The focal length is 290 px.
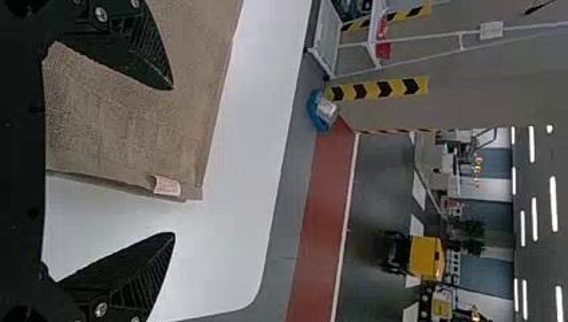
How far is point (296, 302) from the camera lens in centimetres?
213.9

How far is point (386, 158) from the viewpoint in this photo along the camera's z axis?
424.5 centimetres

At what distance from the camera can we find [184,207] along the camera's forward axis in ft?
1.08

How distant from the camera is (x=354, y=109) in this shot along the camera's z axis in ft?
8.34

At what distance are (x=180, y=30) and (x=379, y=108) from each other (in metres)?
2.31

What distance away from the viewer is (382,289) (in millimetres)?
4193

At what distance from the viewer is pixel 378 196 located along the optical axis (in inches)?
155.82

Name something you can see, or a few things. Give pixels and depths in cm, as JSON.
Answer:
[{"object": "small tag", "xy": [166, 185], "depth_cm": 27.4}]

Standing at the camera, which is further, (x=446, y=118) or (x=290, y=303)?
(x=446, y=118)

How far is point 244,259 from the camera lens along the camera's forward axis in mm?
414

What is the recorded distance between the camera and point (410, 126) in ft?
8.67

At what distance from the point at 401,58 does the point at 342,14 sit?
30.60 inches

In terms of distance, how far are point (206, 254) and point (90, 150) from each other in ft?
0.62

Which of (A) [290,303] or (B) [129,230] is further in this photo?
(A) [290,303]

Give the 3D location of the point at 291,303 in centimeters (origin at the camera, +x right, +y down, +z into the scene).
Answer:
(2.1, 102.7, 206.6)

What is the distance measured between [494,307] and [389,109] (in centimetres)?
1249.1

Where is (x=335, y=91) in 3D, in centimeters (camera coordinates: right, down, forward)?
(38.7, -55.6, 238.4)

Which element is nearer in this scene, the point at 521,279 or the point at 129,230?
the point at 129,230
